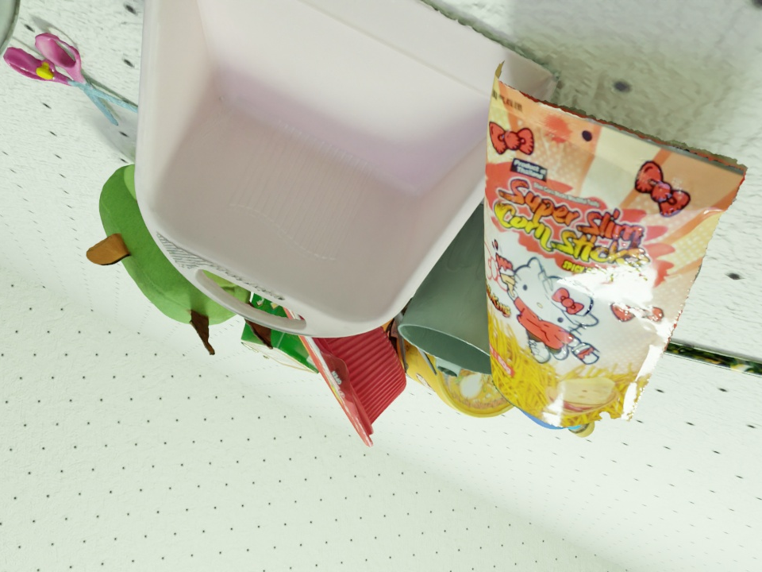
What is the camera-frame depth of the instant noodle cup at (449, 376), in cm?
69.8
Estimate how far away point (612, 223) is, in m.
0.36
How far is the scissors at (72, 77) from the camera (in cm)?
61.7
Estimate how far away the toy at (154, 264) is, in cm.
74.2
